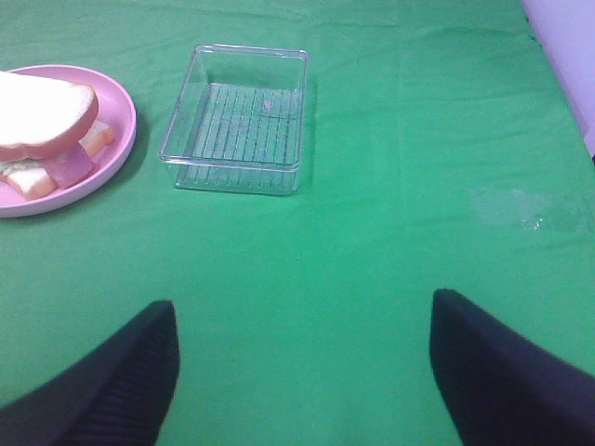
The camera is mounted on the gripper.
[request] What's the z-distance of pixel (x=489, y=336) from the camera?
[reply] 9.2 centimeters
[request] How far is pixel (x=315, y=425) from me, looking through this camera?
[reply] 33.2 centimeters
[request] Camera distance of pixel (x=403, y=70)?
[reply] 61.1 centimeters
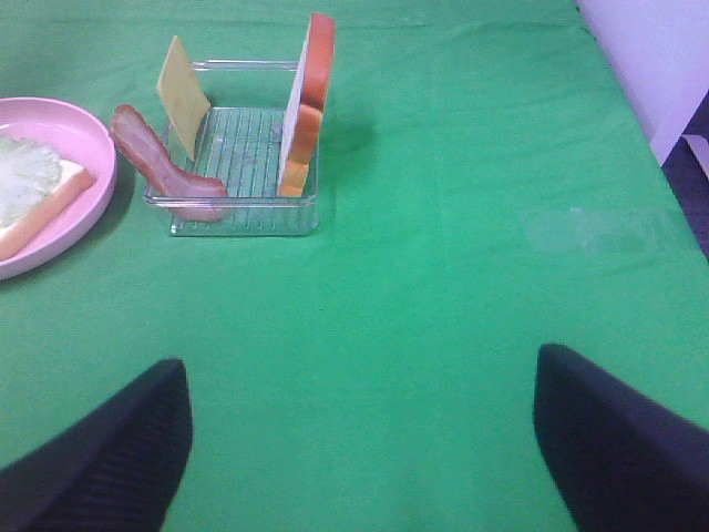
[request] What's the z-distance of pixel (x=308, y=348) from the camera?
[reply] 39.8 centimeters
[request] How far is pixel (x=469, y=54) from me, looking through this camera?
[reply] 64.4 centimeters
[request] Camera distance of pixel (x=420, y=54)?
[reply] 64.3 centimeters
